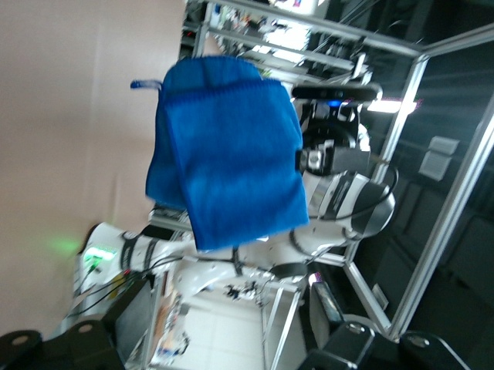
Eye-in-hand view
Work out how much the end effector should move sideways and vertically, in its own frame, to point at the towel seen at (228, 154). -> left by 0.008 m, then up by 0.083 m
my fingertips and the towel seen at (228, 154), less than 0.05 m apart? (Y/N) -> N
